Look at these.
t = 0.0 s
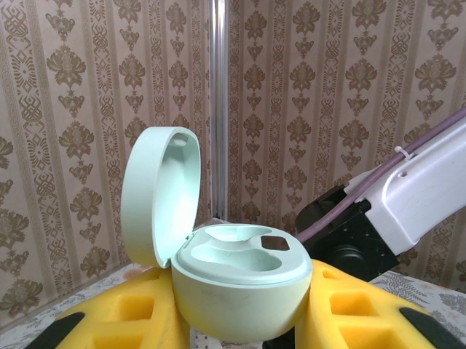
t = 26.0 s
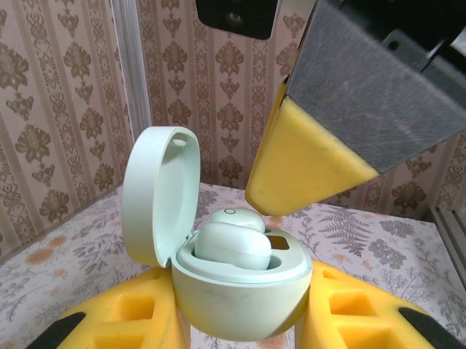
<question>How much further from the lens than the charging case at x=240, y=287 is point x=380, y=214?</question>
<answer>Around 53.1 centimetres.</answer>
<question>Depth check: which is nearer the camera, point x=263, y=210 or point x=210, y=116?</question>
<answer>Point x=263, y=210.</answer>
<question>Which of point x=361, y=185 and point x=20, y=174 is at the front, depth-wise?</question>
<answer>Point x=20, y=174.</answer>
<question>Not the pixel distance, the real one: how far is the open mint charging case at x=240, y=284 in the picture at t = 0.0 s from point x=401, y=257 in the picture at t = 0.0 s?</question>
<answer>Around 75.0 centimetres.</answer>
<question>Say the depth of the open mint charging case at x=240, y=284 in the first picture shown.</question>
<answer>Around 6.7 centimetres.</answer>
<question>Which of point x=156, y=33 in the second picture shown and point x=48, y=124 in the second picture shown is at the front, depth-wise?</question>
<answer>Point x=48, y=124 in the second picture shown.</answer>
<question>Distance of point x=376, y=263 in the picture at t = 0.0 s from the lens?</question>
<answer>Around 22.1 centimetres.</answer>
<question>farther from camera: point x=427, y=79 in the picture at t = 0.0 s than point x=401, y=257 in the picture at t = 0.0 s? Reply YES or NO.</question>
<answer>NO.</answer>
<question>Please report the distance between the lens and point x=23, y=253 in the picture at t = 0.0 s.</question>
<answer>Around 50.5 centimetres.</answer>
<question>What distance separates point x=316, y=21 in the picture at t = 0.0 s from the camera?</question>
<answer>Around 67.3 centimetres.</answer>
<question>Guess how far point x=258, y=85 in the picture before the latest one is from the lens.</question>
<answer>Around 79.7 centimetres.</answer>
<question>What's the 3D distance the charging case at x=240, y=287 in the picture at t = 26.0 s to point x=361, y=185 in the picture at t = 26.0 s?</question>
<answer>Around 65.6 centimetres.</answer>
